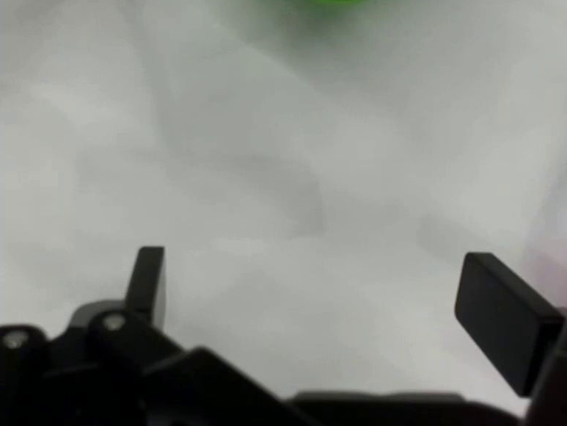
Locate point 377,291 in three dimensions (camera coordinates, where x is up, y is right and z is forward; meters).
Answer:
(-0.032, 0.038, 0.227)

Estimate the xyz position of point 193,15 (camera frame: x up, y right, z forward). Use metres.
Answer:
(0.076, -0.035, 0.204)

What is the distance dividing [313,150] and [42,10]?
115 millimetres

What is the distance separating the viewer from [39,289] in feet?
0.629

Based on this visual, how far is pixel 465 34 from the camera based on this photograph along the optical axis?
0.759 feet

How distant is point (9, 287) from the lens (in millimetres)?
189

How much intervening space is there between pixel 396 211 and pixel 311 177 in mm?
38

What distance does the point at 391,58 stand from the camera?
0.225m

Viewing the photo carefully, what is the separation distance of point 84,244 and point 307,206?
0.290ft

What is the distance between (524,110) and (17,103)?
0.667 ft

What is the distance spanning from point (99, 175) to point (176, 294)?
0.054 metres

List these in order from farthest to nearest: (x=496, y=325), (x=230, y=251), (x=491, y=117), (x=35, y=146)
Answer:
(x=491, y=117)
(x=230, y=251)
(x=35, y=146)
(x=496, y=325)

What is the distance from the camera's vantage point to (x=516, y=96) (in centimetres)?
23.8

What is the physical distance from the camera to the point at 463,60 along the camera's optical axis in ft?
0.760

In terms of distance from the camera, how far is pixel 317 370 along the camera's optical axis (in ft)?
0.725

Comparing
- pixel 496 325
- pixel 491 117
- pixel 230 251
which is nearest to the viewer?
pixel 496 325

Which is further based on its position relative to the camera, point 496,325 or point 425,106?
point 425,106

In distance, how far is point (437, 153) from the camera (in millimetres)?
231

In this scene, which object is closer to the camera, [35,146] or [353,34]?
[35,146]

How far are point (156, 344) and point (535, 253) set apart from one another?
0.628 feet

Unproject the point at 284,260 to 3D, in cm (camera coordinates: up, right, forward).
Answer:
(-1.9, 0.0, 21.7)

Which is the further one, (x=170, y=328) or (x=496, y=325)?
(x=170, y=328)

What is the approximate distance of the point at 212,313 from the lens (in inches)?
8.25
